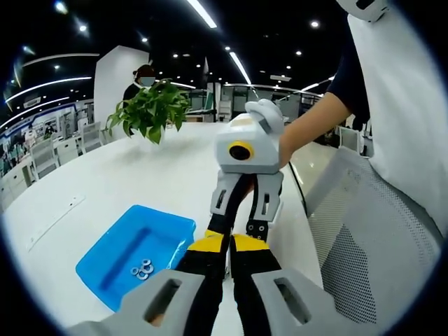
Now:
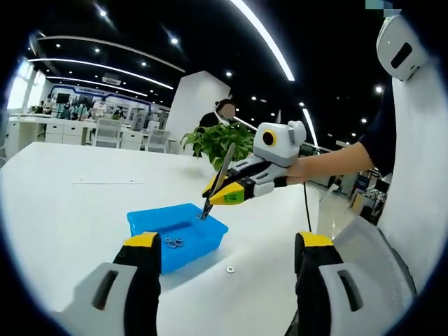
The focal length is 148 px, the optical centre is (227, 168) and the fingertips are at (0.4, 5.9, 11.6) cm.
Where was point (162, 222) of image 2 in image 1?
[116, 250]
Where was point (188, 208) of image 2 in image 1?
[137, 212]
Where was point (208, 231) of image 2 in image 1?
[173, 233]
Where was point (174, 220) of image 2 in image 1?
[129, 236]
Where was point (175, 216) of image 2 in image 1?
[127, 231]
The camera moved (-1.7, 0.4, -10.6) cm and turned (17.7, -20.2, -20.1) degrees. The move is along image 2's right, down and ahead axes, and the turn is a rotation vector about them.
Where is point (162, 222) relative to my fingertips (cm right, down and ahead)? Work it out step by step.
In image 1: (116, 250)
Lens distortion: significant, but it mostly cancels in the depth
With the camera's turn undone = (116, 250) rotated by (-17.7, 20.2, 20.1) degrees = (144, 258)
Parallax in y = 258 − 222 = 36 px
Pixels from centre = 258 − 168 = 90 px
Depth = (focal length × move down − pixels from centre × move ahead) / parallax = (148 × 0.4 − 90 × (-10.6)) / 36 = (59.2 − (-954)) / 36 = 1013.2 / 36 = 28.1 cm
Right of the camera ≈ -13.8 cm
Down from the camera ≈ 11.6 cm
Offset = (right, down, depth) − fingertips = (-13.8, 11.6, 28.1) − (0.4, 5.9, 11.6) = (-14.2, 5.7, 16.5) cm
Between the fingers? no
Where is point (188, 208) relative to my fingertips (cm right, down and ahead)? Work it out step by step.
In image 1: (137, 212)
Lens distortion: too large to triangulate
Depth by eye ≈ 33.5 cm
Right of the camera ≈ -9.1 cm
Down from the camera ≈ 9.5 cm
Offset = (right, down, depth) − fingertips = (-9.1, 9.5, 33.5) − (0.4, 5.9, 11.6) = (-9.5, 3.6, 21.9) cm
Between the fingers? no
